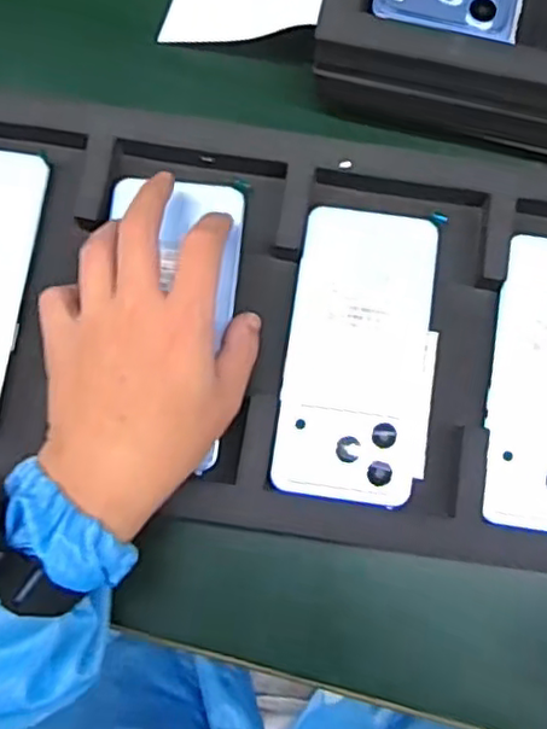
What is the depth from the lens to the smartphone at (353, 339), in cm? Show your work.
Edges: (380, 212), (342, 501)
True size parallel to the image plane ~ 16.0 cm
Size in pixels = sqrt((380 - 342)**2 + (501 - 212)**2) = 291 px
Focal length ~ 750 px
Depth = focal length * true size / size in pixels = 750 * 16.0 / 291 = 41.2 cm
